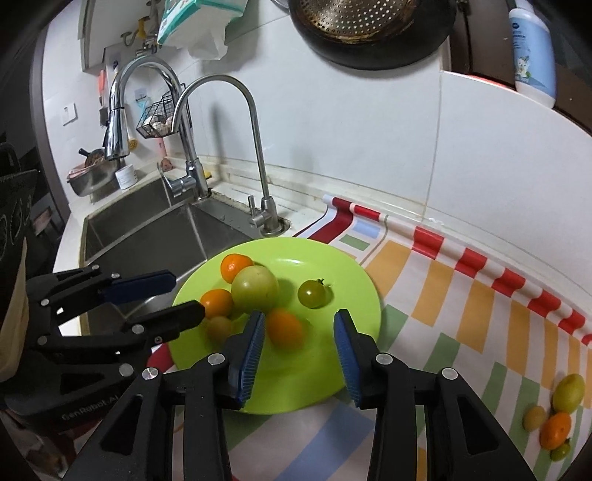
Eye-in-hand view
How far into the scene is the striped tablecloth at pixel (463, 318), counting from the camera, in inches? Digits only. 7.9
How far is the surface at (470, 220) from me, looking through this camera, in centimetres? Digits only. 23.3
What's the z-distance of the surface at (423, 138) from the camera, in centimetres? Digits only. 22.3
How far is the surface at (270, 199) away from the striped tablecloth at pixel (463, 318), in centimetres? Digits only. 31.7
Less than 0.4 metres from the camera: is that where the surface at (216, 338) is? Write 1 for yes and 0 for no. 1
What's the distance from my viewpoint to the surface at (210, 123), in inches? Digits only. 19.8
